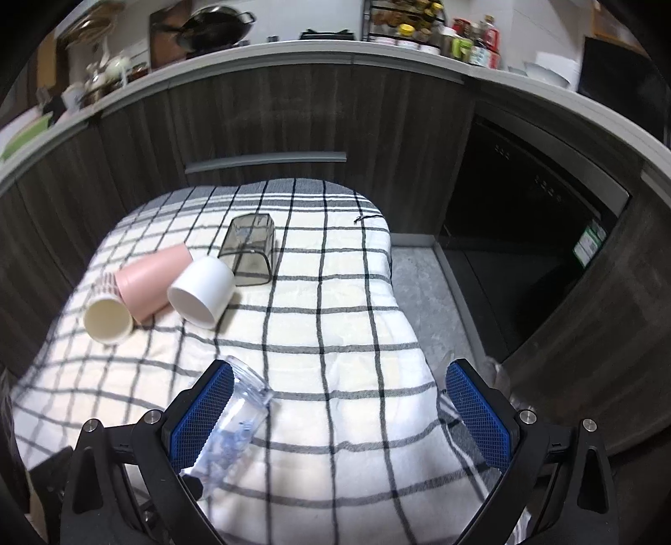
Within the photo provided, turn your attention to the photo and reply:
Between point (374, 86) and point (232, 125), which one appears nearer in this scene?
point (374, 86)

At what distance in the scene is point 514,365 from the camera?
0.541 m

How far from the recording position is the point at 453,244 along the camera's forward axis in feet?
2.952

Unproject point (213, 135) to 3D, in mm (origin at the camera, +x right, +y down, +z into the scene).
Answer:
(-423, -515, 680)

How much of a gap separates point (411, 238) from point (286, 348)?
36.70 inches

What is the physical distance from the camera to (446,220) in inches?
36.51

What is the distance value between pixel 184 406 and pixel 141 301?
0.838 ft

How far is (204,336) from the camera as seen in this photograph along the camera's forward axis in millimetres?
271

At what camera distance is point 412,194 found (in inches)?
35.76

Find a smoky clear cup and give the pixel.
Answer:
(250,250)

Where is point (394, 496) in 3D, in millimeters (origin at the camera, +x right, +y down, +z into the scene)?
(43, 162, 150)

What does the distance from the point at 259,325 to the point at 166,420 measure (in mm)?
227

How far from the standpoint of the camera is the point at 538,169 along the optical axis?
16.18 inches

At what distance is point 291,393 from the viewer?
9.29 inches

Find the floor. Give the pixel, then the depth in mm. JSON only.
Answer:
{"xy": [424, 285], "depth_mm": 997}

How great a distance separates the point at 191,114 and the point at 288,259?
0.720 meters

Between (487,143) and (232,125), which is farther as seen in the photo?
(232,125)

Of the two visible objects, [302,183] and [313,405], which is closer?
[313,405]

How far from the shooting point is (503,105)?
46.3cm
